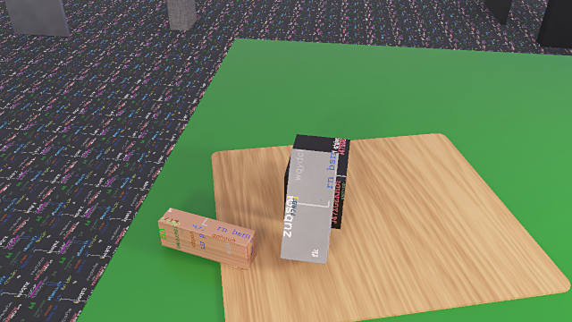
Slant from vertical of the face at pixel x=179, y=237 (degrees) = 0
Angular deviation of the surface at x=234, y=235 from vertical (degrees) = 90
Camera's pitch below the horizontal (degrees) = 34
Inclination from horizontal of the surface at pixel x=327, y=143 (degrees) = 0
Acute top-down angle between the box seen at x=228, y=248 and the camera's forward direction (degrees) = 70
